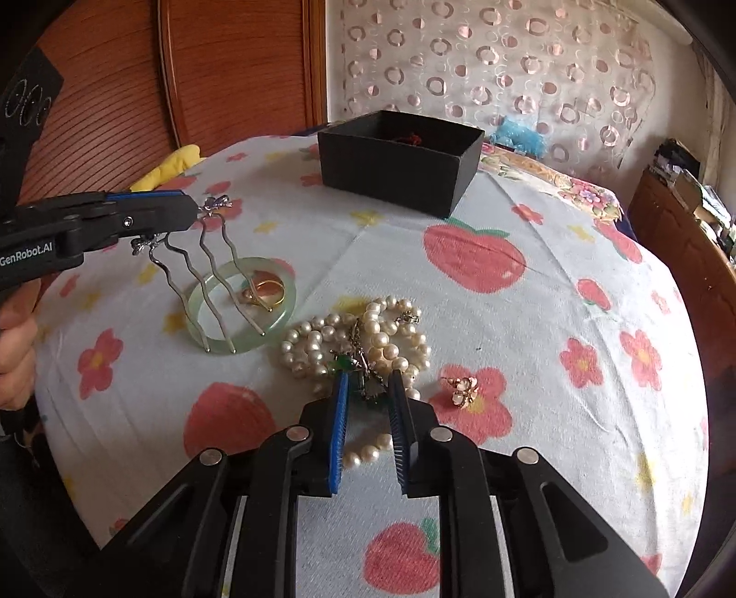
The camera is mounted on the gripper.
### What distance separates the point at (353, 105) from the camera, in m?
1.82 m

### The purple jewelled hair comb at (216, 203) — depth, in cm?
14 cm

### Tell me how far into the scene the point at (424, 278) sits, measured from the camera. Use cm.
17 cm

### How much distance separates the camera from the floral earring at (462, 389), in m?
0.12 m

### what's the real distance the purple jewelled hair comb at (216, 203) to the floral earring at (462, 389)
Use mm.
162 mm

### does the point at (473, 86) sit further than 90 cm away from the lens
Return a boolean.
True

